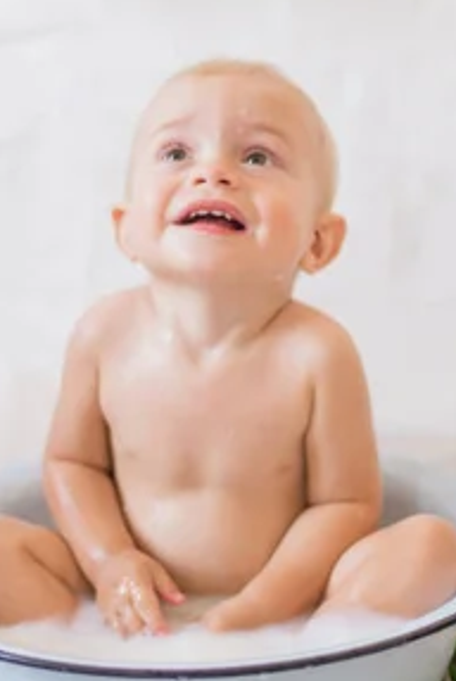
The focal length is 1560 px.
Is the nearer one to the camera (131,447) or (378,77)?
(131,447)

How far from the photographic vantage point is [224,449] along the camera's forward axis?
1.12m

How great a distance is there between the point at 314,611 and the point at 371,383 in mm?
800

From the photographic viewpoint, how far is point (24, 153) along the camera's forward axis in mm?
1841

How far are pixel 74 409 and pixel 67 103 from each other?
0.74 metres

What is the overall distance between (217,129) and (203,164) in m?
0.03

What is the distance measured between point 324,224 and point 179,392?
0.57 feet

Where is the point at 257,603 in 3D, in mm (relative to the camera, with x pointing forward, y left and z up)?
(1080, -20, -182)

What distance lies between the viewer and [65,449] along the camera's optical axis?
1171mm

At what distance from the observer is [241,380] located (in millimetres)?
1119

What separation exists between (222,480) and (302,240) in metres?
0.18

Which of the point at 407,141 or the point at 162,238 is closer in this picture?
the point at 162,238

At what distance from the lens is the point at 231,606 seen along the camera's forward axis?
108 centimetres

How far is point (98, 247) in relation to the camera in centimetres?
186

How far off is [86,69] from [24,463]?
0.68 metres

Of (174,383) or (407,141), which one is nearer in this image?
(174,383)

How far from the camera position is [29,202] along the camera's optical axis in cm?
186

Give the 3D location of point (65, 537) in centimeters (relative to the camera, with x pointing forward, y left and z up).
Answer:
(115, 12, -15)

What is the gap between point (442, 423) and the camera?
6.20 ft

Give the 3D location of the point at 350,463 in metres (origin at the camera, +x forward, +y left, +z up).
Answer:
(1.13, -0.09, -0.09)

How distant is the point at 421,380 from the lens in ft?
6.17
